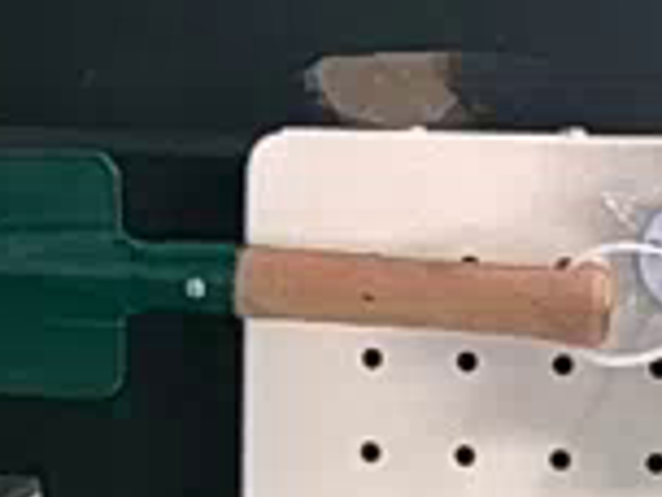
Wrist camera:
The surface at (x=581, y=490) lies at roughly 28.5 cm from the camera.
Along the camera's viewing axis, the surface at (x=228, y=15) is 34.1 cm out.
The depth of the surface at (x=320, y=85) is 33.7 cm.
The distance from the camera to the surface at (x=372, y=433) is 29.5 cm.
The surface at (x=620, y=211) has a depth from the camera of 27.2 cm.
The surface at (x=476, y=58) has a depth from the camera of 32.4 cm.
